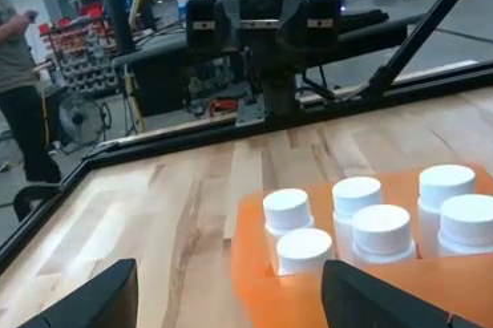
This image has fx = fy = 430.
How far away does the orange basket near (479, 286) sit from the point where this was shot? (Unit: cm) Format: JSON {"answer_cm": 23.8}
I need the distance between the fingertips and the bottle near (473, 213). (Unit: cm) Format: JSON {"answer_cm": 20.3}
To get the tool pointing straight at the orange basket, which way do I go and by how much? (Unit: cm) Format: JSON Use signs: + is right and up. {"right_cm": 14.9, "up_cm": -6.9}
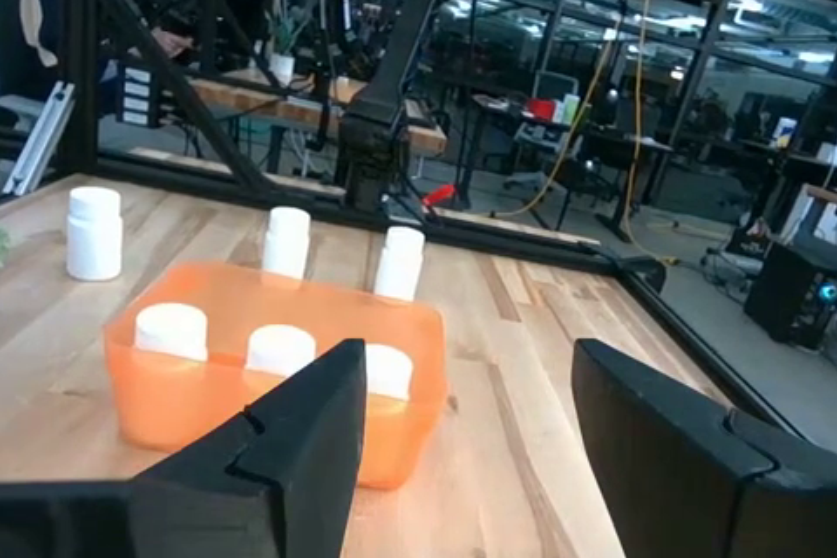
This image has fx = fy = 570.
How far away does the orange basket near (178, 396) sit from the point where this was shot? (Unit: cm) Format: JSON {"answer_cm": 29.4}
To get the tool pointing straight at the orange basket, which way do I go and by how much? (Unit: cm) Format: JSON Count right and up as positive. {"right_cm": -14.0, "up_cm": -10.7}
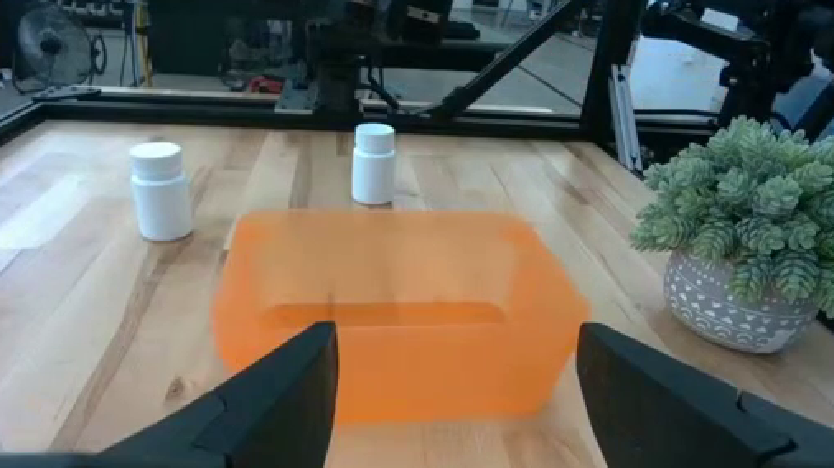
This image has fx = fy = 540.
How far away does the bottle near (160, 180) sit from the point where this was shot? (Unit: cm) Format: JSON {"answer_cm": 41.0}
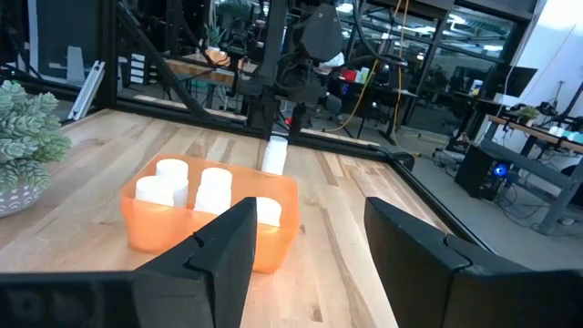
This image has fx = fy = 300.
How far away does the orange basket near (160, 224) sit from the point where this was shot? (Unit: cm) Format: JSON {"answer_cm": 29.4}
